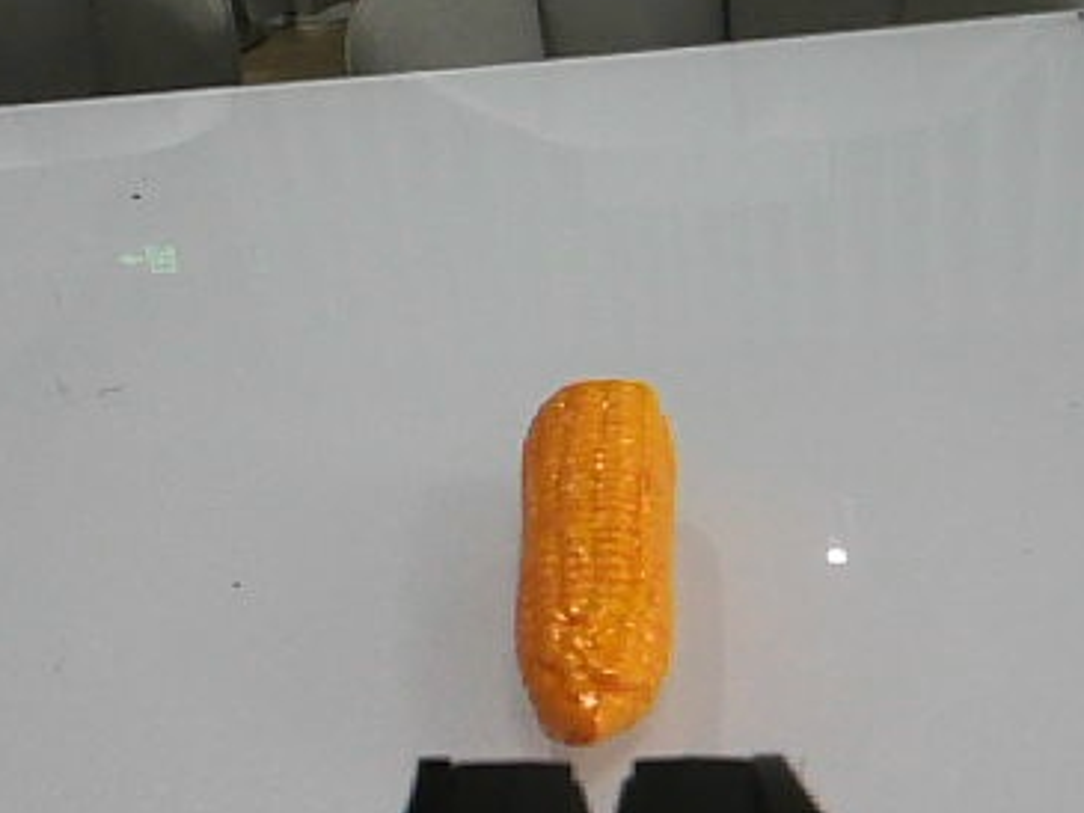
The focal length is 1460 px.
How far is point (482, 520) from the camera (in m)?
0.455
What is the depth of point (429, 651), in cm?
40.3
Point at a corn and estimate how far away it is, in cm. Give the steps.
Location: (598, 452)
Opposite edges: (521, 560), (670, 563)
Span in pixels = √((670 − 521)² + (563 − 560)²) = 149 px
Physical span ≈ 3.8 cm
Depth = focal length × physical span ÷ span in pixels = 1460 × 3.8 ÷ 149 = 37.2 cm
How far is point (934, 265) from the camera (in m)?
0.580
